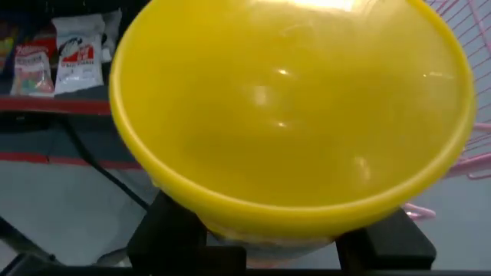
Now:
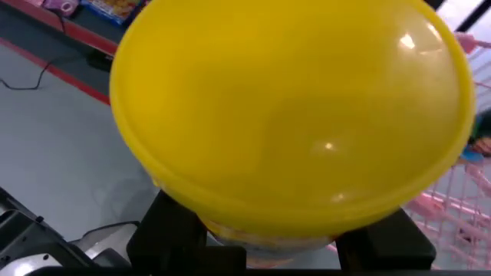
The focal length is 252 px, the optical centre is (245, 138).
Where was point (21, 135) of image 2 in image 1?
out of view
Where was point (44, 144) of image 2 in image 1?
out of view
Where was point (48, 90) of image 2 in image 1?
out of view
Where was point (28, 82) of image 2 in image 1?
out of view
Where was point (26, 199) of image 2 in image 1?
out of view
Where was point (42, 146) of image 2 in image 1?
out of view
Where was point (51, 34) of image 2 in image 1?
out of view
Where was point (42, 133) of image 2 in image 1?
out of view
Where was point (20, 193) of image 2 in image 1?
out of view
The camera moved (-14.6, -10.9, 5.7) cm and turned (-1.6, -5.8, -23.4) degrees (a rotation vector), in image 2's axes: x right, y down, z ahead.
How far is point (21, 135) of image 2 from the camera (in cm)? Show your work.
In image 1: out of view, so can't triangulate
Depth by eye ≈ 114.4 cm
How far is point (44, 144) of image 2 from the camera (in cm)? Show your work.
In image 1: out of view, so can't triangulate
Depth by eye ≈ 112.6 cm
